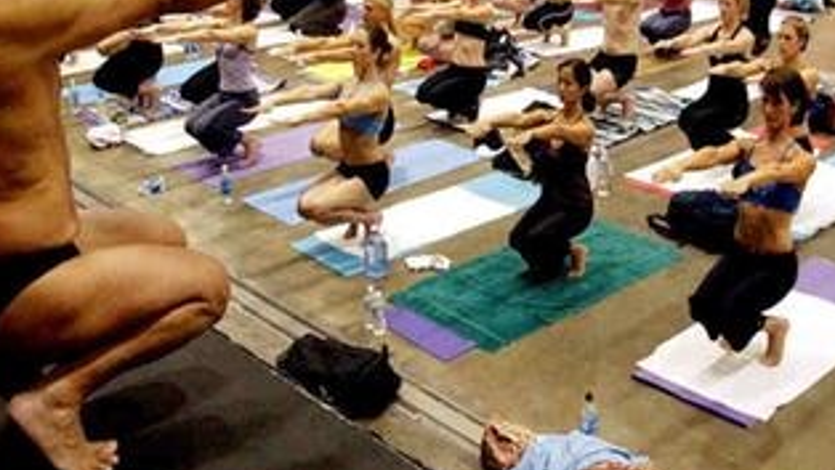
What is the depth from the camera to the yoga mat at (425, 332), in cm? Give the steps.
Edges: (388, 310), (471, 351)
True span across the line of sight ≈ 42.3 cm
Span in the image = √((471 − 388)² + (351 − 310)²) = 93 px
Focal length ≈ 1150 px
Distance = focal length × true span / span in the image = 1150 × 42.3 / 93 = 523.1 cm
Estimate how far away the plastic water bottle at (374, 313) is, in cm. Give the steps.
Edges: (376, 282), (378, 343)
True span across the line of sight ≈ 28.0 cm
Span in the image = √((378 − 376)² + (343 − 282)²) = 61 px
Distance = focal length × true span / span in the image = 1150 × 28.0 / 61 = 527.9 cm
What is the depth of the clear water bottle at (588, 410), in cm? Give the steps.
Edges: (592, 391), (584, 434)
True span across the line of sight ≈ 16.8 cm
Span in the image = √((592 − 584)² + (434 − 391)²) = 44 px
Distance = focal length × true span / span in the image = 1150 × 16.8 / 44 = 439.1 cm
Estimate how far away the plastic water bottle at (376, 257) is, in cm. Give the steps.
Edges: (374, 225), (377, 281)
True span across the line of sight ≈ 28.3 cm
Span in the image = √((377 − 374)² + (281 − 225)²) = 56 px
Distance = focal length × true span / span in the image = 1150 × 28.3 / 56 = 581.2 cm
